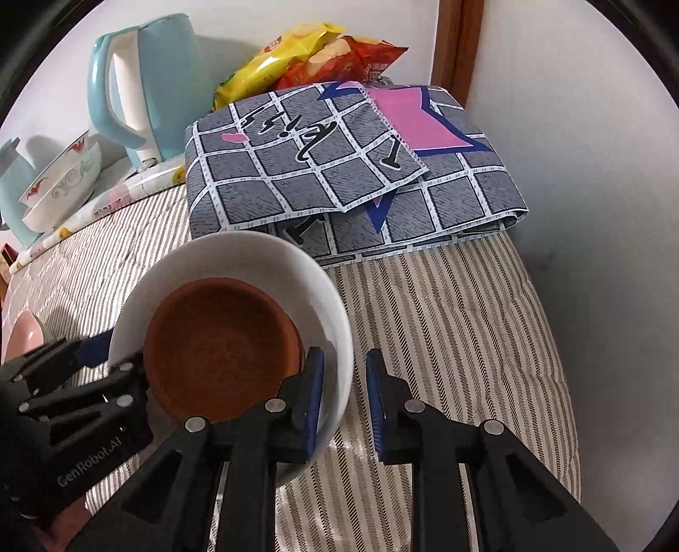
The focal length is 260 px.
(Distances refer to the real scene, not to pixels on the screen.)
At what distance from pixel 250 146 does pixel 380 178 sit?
107mm

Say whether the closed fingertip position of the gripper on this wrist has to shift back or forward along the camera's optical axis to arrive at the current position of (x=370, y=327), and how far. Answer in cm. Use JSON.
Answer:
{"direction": "forward", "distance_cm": 3.0}

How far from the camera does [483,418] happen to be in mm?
130

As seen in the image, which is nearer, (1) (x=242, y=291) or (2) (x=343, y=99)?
(1) (x=242, y=291)

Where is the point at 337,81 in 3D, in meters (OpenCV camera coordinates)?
(-0.007, -0.189, 0.182)

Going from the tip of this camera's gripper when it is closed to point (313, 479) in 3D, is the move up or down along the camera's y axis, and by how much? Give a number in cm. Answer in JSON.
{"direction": "down", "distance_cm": 6.9}

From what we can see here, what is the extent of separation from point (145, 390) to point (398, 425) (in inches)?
4.23

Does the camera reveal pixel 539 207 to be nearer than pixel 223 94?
No

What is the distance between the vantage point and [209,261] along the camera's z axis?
12.3 cm

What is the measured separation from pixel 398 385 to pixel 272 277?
0.076m

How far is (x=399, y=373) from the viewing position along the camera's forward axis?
0.480ft

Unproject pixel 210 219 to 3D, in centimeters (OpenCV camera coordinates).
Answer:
(-7.7, -4.0, 13.2)

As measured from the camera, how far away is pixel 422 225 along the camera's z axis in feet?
0.593

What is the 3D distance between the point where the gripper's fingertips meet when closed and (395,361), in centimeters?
3.6

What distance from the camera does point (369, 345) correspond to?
0.154 m

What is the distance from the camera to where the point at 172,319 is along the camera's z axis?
0.099m

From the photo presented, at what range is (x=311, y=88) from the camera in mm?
177

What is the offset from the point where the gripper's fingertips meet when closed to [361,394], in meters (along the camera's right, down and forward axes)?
(0.008, 0.023, 0.011)

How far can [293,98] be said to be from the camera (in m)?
0.179

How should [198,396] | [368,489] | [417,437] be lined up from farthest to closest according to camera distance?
[368,489] > [198,396] > [417,437]

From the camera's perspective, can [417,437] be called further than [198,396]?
No

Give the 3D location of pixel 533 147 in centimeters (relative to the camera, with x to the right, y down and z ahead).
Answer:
(24.4, -18.3, 23.5)

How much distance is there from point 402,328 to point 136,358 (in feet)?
0.504

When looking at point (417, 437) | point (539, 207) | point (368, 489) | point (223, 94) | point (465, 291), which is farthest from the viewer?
point (539, 207)

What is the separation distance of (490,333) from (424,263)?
69 millimetres

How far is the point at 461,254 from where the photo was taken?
18.5cm

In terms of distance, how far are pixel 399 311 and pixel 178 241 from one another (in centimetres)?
19.4
